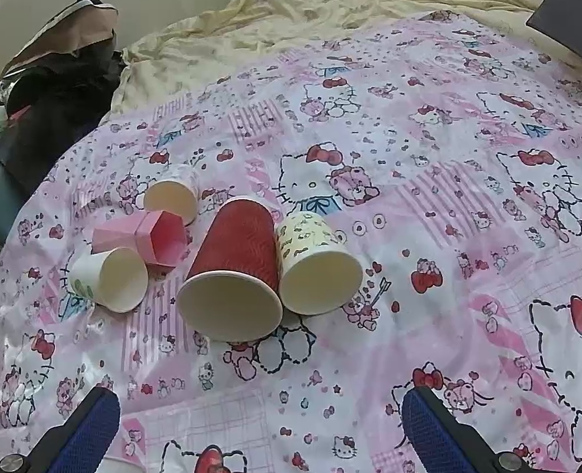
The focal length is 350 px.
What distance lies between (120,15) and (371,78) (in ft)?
4.475

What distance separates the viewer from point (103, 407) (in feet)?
0.290

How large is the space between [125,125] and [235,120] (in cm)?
35.5

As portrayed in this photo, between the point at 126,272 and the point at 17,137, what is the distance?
606 millimetres

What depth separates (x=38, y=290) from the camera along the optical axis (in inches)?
15.78

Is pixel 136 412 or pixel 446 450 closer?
pixel 446 450

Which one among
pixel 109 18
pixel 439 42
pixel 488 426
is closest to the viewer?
pixel 488 426

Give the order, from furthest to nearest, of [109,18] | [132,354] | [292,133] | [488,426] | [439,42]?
[109,18], [439,42], [292,133], [132,354], [488,426]

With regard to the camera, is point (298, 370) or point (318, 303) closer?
point (298, 370)

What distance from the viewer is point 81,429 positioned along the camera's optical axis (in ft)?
0.240

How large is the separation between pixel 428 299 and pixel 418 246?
54mm

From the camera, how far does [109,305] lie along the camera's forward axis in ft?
1.050

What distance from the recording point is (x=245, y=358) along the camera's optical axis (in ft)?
0.922

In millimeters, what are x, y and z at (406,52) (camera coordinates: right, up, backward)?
(236, 379, -600)

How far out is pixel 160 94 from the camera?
89.3 cm

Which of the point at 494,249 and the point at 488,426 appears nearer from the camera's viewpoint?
the point at 488,426

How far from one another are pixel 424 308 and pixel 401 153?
0.200 m

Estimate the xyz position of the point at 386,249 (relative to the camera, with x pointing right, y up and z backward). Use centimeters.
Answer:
(8.9, -1.1, -31.3)

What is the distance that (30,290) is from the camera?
0.413 meters

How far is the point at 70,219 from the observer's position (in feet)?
1.721

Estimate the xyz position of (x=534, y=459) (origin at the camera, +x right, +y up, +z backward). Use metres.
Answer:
(0.166, -0.133, -0.147)

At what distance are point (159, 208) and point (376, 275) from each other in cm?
26.6

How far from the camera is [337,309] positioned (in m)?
0.293
